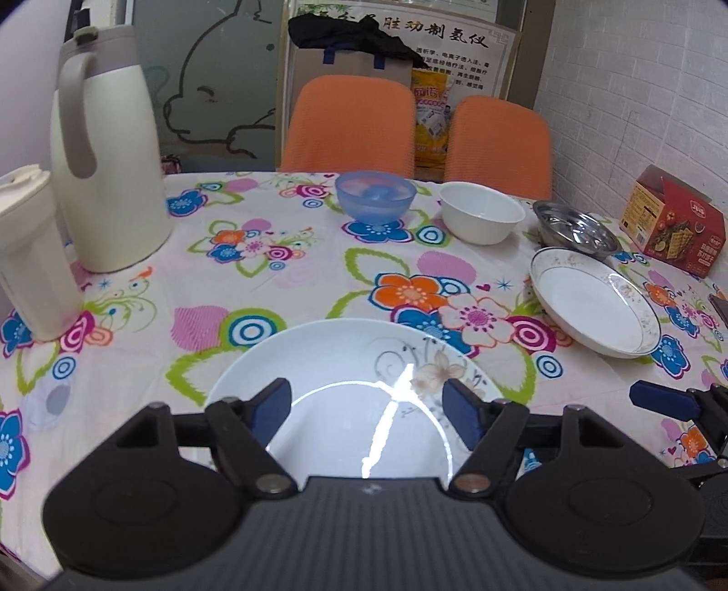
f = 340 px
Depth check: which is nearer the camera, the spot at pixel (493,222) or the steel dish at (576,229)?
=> The spot at pixel (493,222), by the look of it.
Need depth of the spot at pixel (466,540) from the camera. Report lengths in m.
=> The spot at pixel (466,540) sits about 0.044 meters away.
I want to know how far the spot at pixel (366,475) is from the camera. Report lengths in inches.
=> 7.1 inches.
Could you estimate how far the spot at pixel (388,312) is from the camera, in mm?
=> 290 millimeters from the camera.
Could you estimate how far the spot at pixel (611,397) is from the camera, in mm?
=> It's 238 millimeters away.
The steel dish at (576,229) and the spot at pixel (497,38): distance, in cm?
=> 114.5 centimeters or so.
